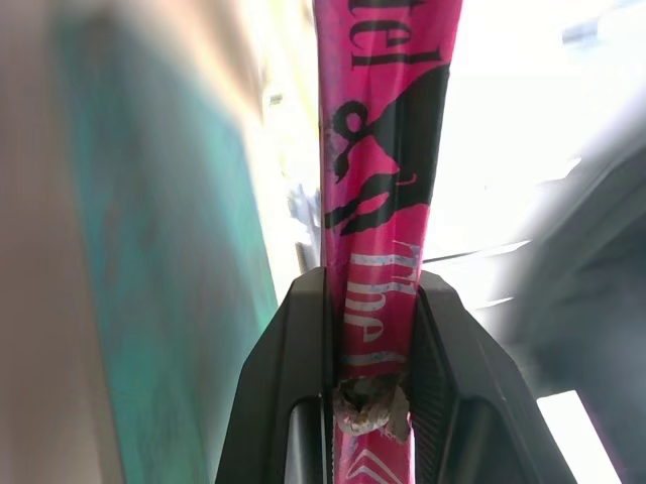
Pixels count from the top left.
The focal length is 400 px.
Now find how far the spot at (409,202) is from the spot at (438,132). Answer in centimeters. about 1.2 centimetres
How far is the spot at (438,132) from where the picture was taken, in centimeters? about 6.2 centimetres
Can you tell how far the spot at (399,122) is from the camera, in centimeters? about 6.1 centimetres
How much distance lies between the spot at (399,122) and the spot at (337,217), point to point, in centimeters? about 1.8 centimetres
Under 5.9 centimetres from the camera, the spot at (318,296)? Reply YES or NO. NO
So how far away from us is the spot at (337,217) in this picture, in centimeters? about 6.8 centimetres
